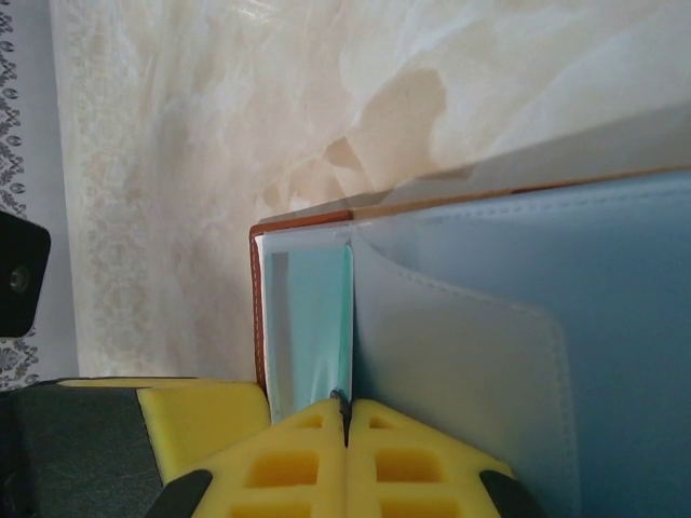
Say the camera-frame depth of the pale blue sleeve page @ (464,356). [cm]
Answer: 7.6 centimetres.
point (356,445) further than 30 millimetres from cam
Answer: Yes.
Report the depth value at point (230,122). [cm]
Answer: 15.9 centimetres.
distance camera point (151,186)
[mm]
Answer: 238 millimetres.
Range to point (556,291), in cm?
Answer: 6.6 centimetres.
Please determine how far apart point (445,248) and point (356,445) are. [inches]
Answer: 1.5 inches.
